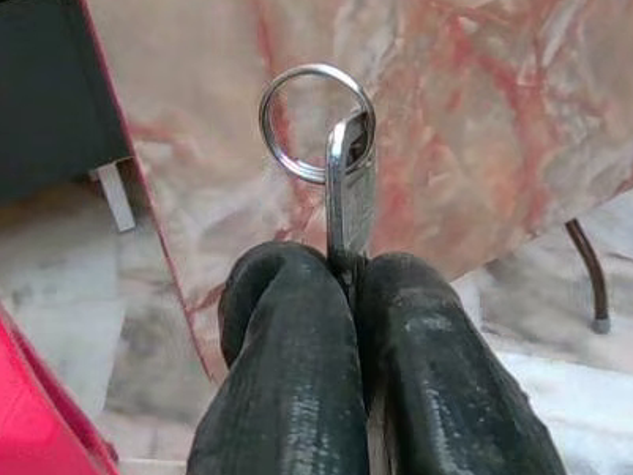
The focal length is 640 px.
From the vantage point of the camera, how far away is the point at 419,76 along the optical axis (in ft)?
2.208

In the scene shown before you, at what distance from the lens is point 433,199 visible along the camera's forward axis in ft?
2.533

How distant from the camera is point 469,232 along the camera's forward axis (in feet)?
2.756

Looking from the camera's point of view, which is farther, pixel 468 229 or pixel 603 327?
pixel 603 327

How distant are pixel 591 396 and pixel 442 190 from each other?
0.457 meters

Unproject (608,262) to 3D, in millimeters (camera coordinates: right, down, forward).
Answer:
(551, 47, 1213)

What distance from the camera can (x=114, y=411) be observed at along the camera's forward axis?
1.025 meters

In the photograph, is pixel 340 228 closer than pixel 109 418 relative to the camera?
Yes

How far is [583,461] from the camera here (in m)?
0.894

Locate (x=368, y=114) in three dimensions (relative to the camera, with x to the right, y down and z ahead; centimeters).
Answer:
(0.8, -2.0, 10.4)

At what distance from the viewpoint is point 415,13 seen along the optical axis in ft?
2.084

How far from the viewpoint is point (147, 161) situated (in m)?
0.558

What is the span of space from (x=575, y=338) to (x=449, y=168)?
489mm

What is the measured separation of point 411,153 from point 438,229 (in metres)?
0.128

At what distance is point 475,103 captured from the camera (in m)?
0.736

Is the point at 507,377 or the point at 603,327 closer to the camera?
the point at 507,377

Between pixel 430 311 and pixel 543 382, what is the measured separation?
1.017 m
